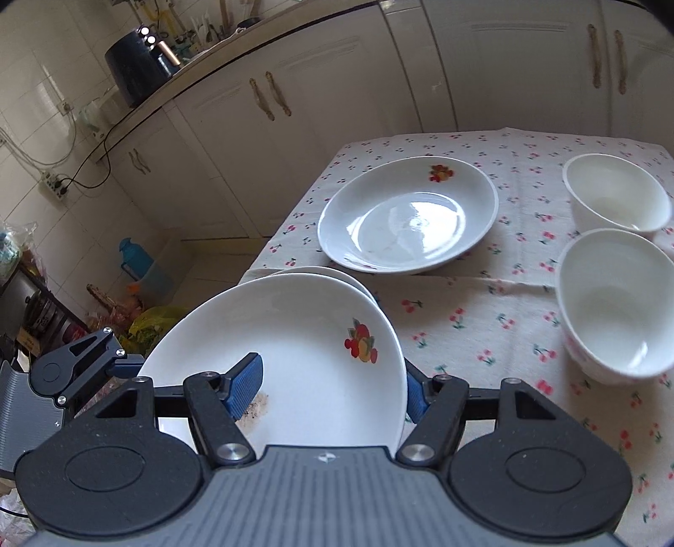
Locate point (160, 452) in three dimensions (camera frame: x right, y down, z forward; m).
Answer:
(-0.034, 0.034, 0.051)

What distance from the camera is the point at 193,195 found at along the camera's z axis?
1.249m

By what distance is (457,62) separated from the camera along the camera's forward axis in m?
0.484

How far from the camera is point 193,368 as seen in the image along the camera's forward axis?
0.184 m

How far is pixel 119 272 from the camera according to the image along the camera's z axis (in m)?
1.454

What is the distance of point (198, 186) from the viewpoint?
1181 millimetres

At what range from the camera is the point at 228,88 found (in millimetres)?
747

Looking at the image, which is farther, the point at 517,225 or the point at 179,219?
the point at 179,219

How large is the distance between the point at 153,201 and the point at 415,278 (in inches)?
61.70

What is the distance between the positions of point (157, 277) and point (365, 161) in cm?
137.3

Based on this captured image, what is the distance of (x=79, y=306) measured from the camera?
128.8 centimetres

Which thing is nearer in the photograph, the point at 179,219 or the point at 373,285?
the point at 373,285

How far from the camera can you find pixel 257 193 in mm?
1092

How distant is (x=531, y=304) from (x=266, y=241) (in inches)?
47.21

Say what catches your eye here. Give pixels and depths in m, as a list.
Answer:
- stained plate [303,358]: 0.164 m

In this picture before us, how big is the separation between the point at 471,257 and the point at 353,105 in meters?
0.601

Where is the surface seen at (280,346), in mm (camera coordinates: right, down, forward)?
(-26, 32, 174)
